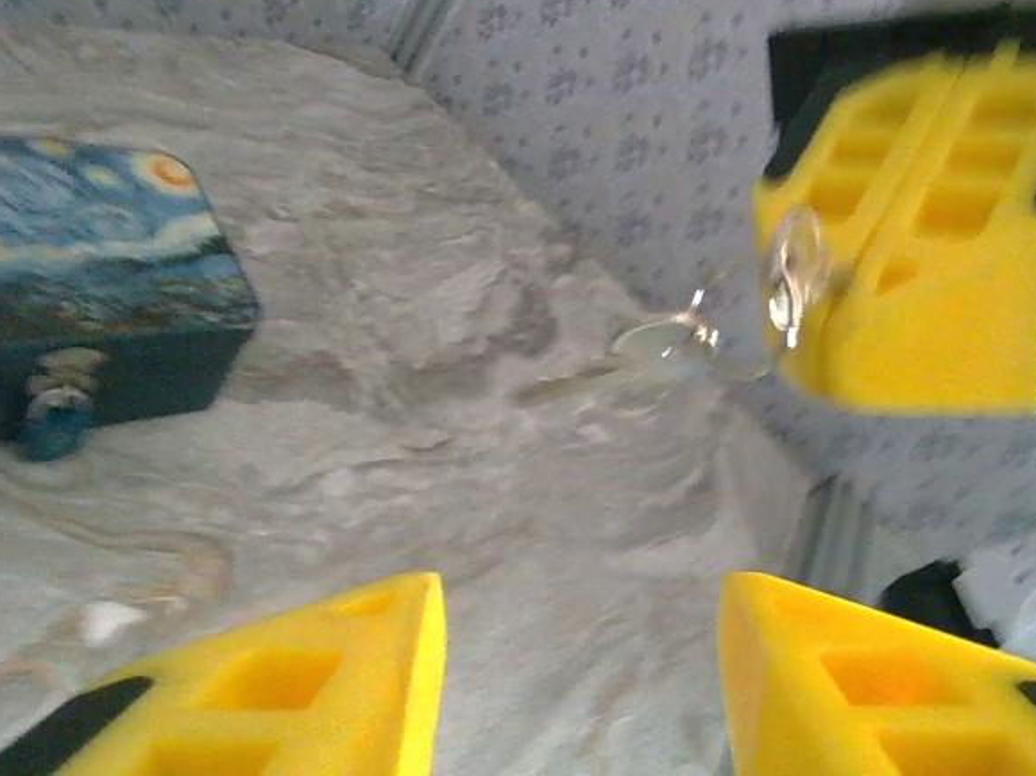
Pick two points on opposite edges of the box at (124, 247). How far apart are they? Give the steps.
True span ≈ 14.6 cm
Edge pixels: (124, 149), (124, 421)
Span in pixels = 421 − 149 = 272 px
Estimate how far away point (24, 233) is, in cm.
30.8
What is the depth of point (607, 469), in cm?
56.6
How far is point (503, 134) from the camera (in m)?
0.800
